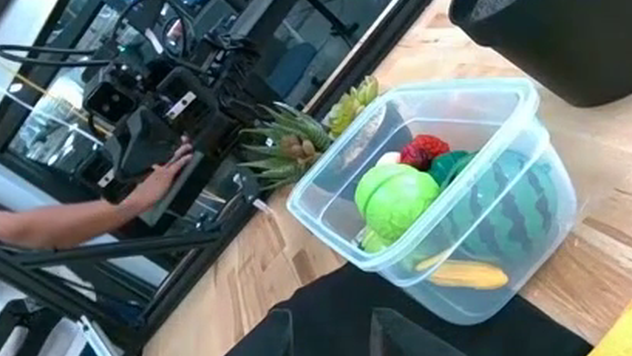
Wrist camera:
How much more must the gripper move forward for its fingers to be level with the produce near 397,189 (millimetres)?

about 191 millimetres

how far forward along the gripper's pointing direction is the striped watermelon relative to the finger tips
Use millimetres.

about 139 millimetres

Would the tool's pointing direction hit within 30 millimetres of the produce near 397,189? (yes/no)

no

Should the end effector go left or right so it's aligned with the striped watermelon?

right

